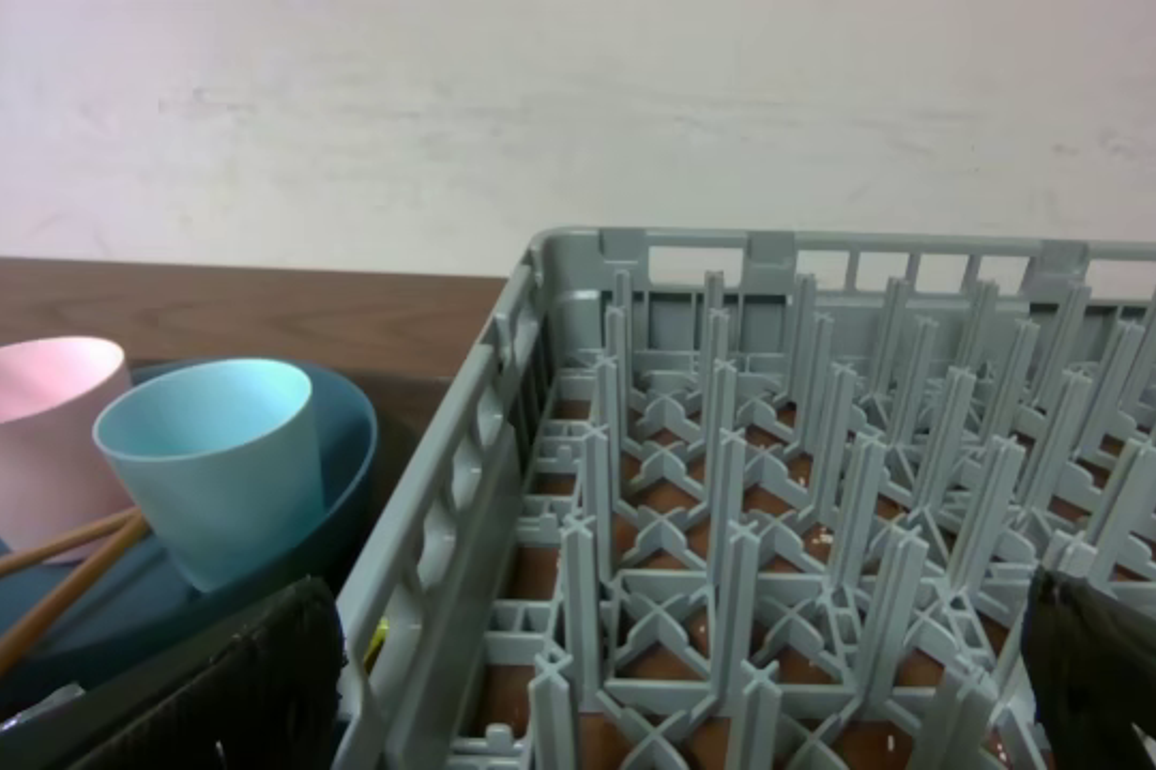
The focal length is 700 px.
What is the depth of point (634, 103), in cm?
53.1
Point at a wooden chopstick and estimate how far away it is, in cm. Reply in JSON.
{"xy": [22, 634], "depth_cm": 23.3}
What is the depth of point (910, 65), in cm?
50.3
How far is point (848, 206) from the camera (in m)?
0.556
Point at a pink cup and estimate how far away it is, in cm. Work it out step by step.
Pixel: (56, 377)
Endpoints: (56, 338), (60, 533)
Apparent size = sqrt((60 - 56)^2 + (533 - 338)^2) = 195 px
Actual size: about 8.7 cm
Depth = focal length * actual size / apparent size = 700 * 8.7 / 195 = 31.2 cm
